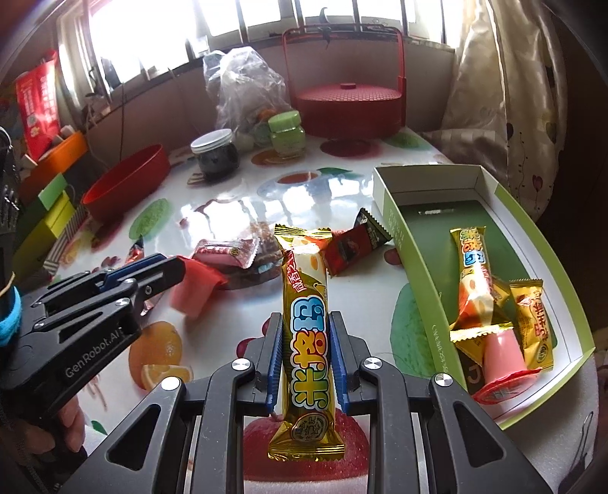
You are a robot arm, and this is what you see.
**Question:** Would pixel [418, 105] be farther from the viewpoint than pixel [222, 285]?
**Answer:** Yes

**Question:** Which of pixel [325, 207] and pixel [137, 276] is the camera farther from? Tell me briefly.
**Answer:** Pixel [325, 207] is further away.

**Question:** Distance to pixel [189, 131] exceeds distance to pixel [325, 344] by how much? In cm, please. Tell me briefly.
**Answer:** Around 39.4 cm deeper.

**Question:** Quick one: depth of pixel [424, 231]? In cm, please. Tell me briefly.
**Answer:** It's roughly 19.9 cm from the lens.

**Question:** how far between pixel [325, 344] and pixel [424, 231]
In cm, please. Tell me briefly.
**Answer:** They're about 15.7 cm apart.

